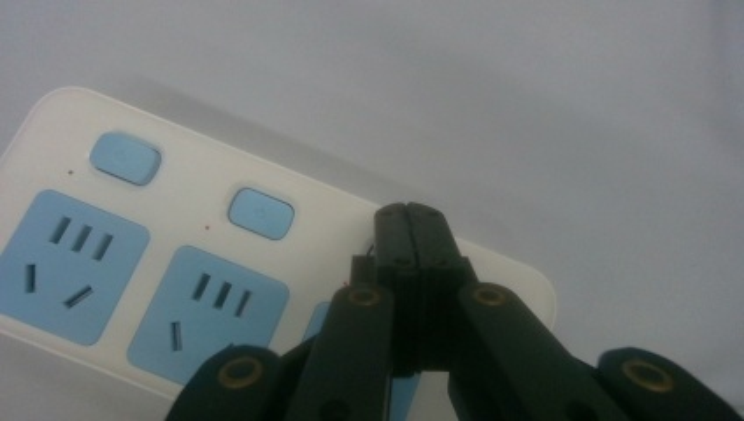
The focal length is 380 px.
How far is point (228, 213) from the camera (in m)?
0.11
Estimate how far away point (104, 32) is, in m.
0.15
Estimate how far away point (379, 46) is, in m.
0.15
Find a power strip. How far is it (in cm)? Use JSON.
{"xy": [179, 246], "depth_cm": 10.6}
